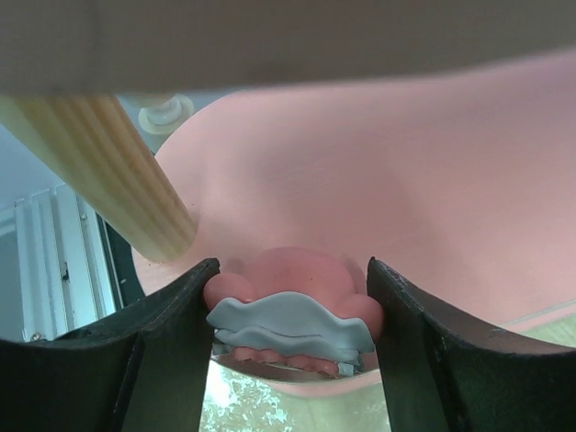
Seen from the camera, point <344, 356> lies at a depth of 10.7cm.
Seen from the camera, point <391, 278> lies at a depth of 11.3cm.
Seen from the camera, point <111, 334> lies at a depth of 7.2cm.
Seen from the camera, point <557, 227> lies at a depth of 16.5cm.
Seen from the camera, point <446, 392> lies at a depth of 7.0cm.
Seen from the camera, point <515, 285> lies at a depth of 15.4cm.
